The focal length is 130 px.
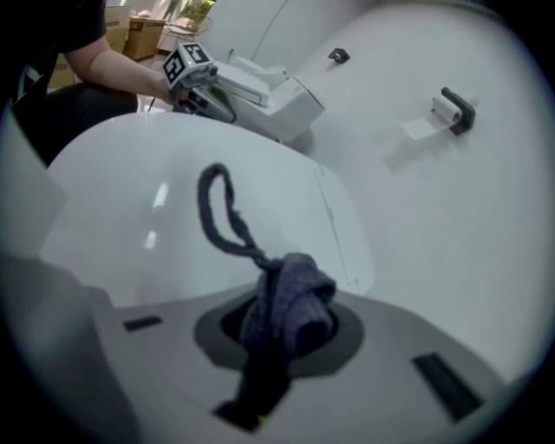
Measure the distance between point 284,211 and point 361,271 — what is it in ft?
0.868

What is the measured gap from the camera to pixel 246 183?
193mm

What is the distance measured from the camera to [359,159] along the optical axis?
56.2 centimetres

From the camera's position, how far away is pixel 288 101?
53.1 centimetres

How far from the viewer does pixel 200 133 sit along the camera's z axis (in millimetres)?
172

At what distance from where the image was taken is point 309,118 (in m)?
0.609

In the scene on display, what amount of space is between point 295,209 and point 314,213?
0.053m

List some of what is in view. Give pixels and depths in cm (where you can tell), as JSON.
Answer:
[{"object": "cloth", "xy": [285, 298]}, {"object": "lid", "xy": [173, 217], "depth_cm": 11.8}]

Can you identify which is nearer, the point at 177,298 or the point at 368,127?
the point at 177,298

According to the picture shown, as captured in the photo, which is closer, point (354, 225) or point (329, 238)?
point (329, 238)

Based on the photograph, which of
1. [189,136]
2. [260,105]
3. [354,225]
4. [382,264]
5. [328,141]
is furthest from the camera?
[328,141]

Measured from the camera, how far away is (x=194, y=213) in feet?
0.439

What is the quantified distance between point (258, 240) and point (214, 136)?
0.612 ft

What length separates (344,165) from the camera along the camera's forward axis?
628 mm

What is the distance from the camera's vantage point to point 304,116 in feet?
1.960

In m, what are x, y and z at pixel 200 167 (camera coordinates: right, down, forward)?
(-0.106, -0.070, 0.155)

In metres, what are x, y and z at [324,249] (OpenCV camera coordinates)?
(0.089, 0.058, 0.243)

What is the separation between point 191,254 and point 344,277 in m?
0.278
